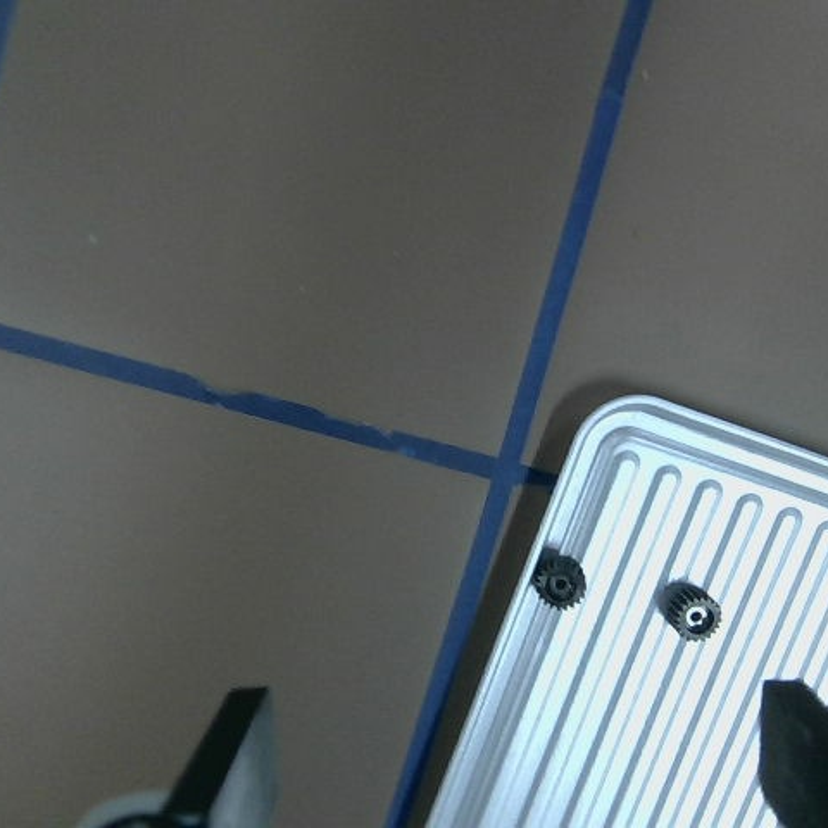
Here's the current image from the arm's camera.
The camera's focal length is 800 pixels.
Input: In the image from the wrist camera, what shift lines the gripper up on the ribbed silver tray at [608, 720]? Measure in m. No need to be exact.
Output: right 0.06 m, down 0.10 m
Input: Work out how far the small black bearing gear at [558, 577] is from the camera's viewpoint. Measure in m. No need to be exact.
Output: about 0.35 m
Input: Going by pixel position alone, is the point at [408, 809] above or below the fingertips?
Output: below
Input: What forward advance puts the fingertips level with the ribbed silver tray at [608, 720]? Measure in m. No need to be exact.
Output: about 0.20 m
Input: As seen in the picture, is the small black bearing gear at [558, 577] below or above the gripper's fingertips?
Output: above
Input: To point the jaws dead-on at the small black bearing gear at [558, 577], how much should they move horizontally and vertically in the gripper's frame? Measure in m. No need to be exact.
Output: right 0.03 m, down 0.03 m
